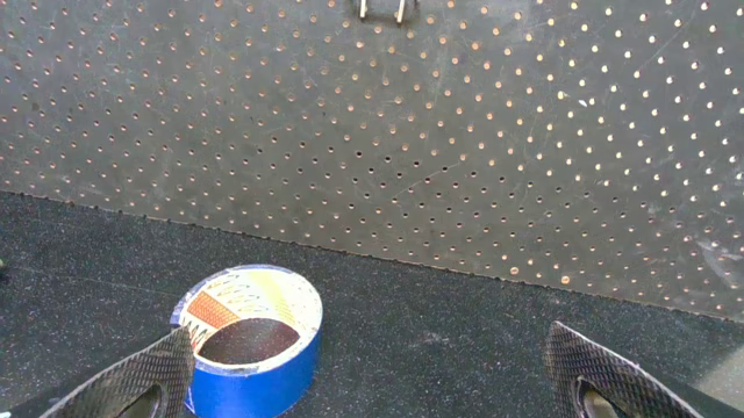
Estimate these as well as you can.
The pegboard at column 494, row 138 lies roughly 0.258 m from the fingertips.
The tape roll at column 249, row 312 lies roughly 0.210 m from the fingertips.
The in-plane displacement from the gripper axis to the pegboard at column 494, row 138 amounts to 0.099 m to the right and 0.022 m down.
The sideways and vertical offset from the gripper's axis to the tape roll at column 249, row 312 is 0.093 m to the left and 0.127 m down.
